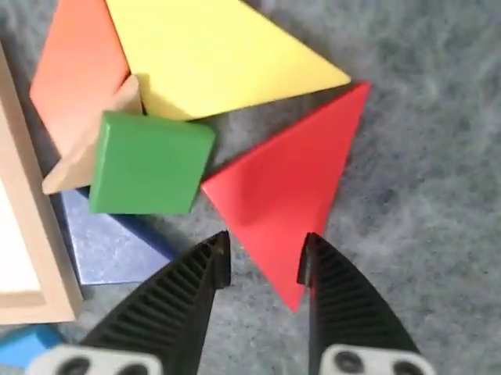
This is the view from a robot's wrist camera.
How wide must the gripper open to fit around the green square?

The width across the green square works out to 0.034 m.

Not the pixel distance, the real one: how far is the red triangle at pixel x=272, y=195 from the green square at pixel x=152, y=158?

As the crow flies, the red triangle at pixel x=272, y=195 to the green square at pixel x=152, y=158 is 0.045 m.

